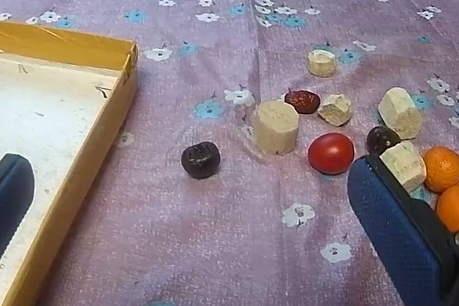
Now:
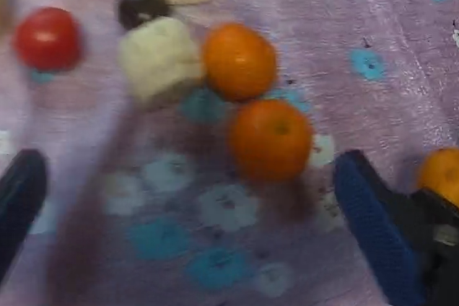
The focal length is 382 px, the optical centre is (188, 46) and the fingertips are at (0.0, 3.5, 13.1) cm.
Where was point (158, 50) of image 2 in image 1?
[406, 158]
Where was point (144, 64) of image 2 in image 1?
[400, 166]
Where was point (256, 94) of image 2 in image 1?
[454, 185]
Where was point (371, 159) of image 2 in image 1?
out of view
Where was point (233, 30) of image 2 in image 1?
[440, 149]
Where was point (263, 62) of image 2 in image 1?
[458, 166]
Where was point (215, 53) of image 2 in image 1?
[429, 163]
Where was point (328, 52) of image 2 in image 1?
out of view
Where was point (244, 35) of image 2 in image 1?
[447, 151]
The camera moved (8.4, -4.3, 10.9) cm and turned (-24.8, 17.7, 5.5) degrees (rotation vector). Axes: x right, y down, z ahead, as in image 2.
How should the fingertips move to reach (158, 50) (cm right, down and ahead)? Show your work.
Same point in image 1: (406, 158)
Lens distortion: too large to triangulate
Depth by eye ≈ 15.3 cm
Right of the camera = (x - centre x) × depth / focal length = (158 - 188) × 15.3 / 382 = -1.2 cm
Down from the camera = (y - centre y) × depth / focal length = (50 - 46) × 15.3 / 382 = 0.2 cm
From the fingertips = (right, down, depth) - fingertips = (-1.2, 0.2, 15.3) - (0.0, 3.5, 13.1) = (-1.2, -3.3, 2.2) cm
Would the fingertips close on that exact spot? no
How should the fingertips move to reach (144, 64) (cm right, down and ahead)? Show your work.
Same point in image 1: (400, 166)
Lens distortion: too large to triangulate
Depth by eye ≈ 15.2 cm
Right of the camera = (x - centre x) × depth / focal length = (144 - 188) × 15.2 / 382 = -1.8 cm
Down from the camera = (y - centre y) × depth / focal length = (64 - 46) × 15.2 / 382 = 0.7 cm
From the fingertips = (right, down, depth) - fingertips = (-1.8, 0.7, 15.2) - (0.0, 3.5, 13.1) = (-1.8, -2.8, 2.1) cm
Would the fingertips close on that exact spot? no
